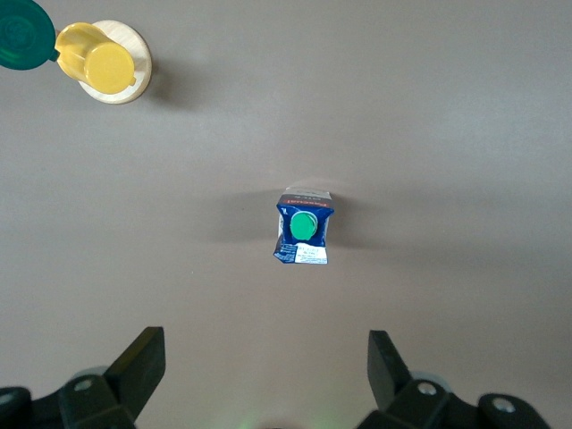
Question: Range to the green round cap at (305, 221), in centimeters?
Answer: Approx. 40.7 centimeters.

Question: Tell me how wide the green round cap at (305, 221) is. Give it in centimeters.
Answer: Approx. 3.1 centimeters.

